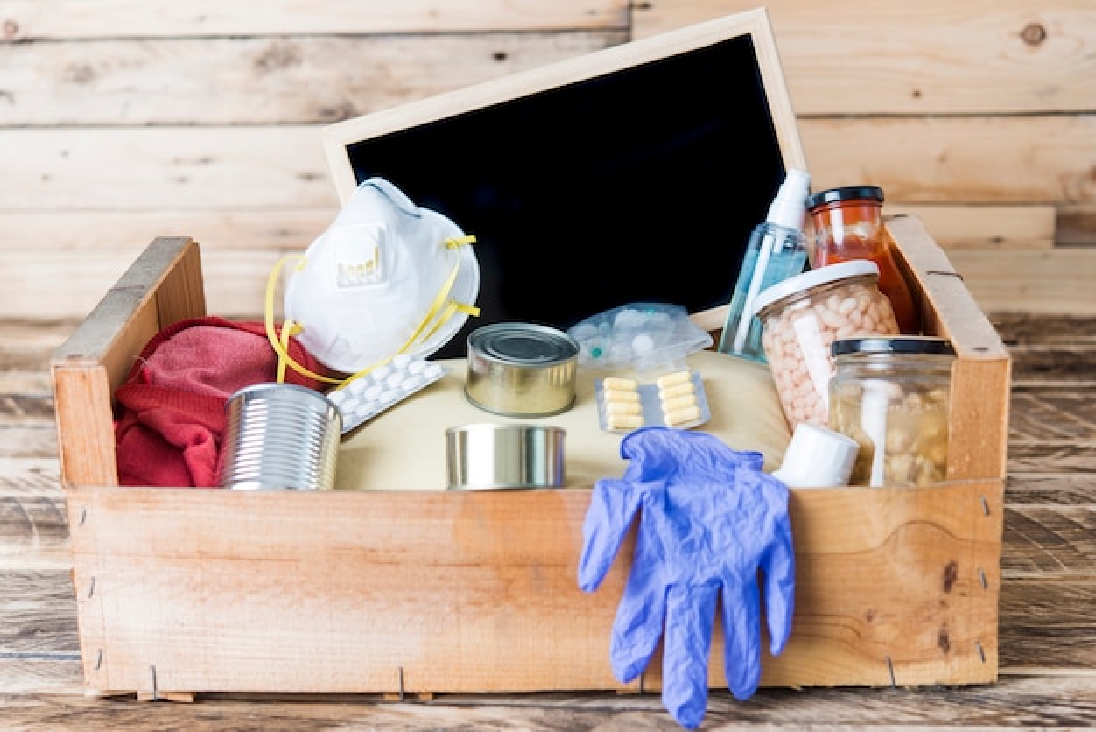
**how wide the white face mask is? Use meters. Leave out the unit.**
0.14

**what is distance of the clear plastic bottle @ [767, 265] to the camera
Use meters. Leave out the unit.**
1.45

**From the camera's point of view, which is nearer: the wooden crate or the white face mask?**
wooden crate

